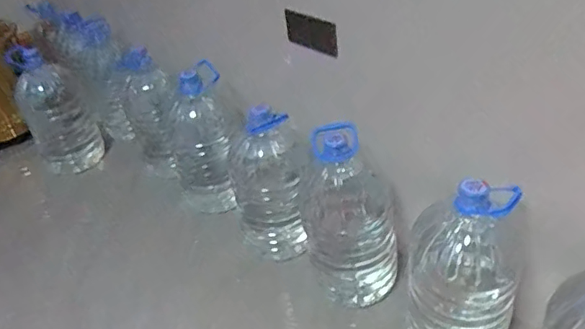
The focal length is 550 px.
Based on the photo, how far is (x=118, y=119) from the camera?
2185mm

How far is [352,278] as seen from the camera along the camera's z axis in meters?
1.469

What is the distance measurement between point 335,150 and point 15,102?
154.2 centimetres

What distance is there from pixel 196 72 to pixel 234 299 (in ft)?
2.352

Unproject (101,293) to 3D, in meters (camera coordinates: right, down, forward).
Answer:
(-0.687, 0.462, 1.972)

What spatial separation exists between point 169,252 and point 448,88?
1.164m

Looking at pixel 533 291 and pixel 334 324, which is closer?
pixel 533 291

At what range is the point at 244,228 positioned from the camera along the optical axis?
176.5 cm

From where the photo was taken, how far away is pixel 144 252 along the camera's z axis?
6.703 ft

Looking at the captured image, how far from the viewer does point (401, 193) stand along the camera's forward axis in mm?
1419

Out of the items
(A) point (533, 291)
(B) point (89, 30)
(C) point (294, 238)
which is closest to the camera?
(A) point (533, 291)

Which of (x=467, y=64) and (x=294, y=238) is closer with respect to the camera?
(x=467, y=64)

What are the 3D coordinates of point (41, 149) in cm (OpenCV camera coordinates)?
(-102.9, -6.1, 225.3)

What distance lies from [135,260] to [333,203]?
3.100ft

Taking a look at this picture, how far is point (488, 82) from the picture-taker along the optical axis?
1.356 metres

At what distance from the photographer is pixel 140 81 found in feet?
6.492

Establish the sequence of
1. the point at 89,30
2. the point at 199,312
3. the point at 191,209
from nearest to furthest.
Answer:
the point at 199,312
the point at 191,209
the point at 89,30

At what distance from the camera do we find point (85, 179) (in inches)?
88.11

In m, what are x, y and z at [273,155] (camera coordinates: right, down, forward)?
(-0.052, -0.025, 1.501)

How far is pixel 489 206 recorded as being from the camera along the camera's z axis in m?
1.092

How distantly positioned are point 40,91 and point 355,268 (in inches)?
56.01

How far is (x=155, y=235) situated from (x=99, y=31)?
82.0 centimetres

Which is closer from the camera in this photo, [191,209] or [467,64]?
[467,64]
